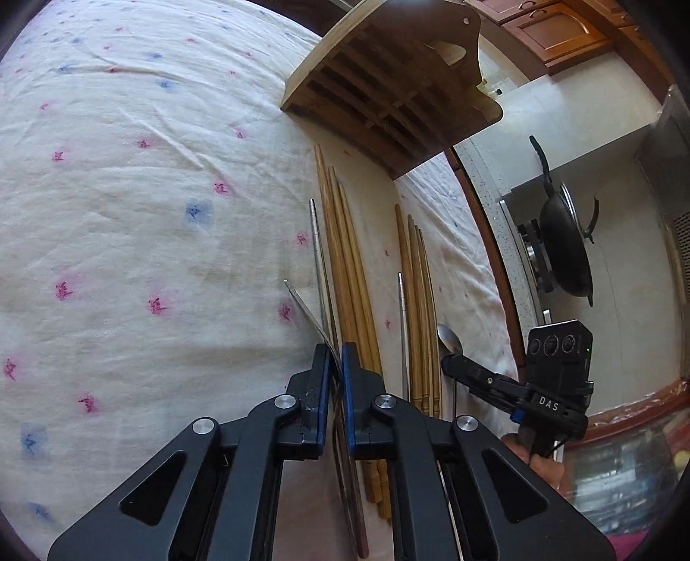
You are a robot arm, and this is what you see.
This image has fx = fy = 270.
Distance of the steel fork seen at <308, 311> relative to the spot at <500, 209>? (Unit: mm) About 555 millimetres, straight-line.
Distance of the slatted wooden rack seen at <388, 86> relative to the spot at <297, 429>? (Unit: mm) About 216 millimetres, straight-line.
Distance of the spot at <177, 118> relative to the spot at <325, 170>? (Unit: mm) About 108 millimetres, straight-line.
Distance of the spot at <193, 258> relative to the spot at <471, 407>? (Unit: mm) About 274 millimetres, straight-line.
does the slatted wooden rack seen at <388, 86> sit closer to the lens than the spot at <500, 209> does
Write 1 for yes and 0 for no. 1
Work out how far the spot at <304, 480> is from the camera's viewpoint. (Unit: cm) Roughly 10 centimetres.
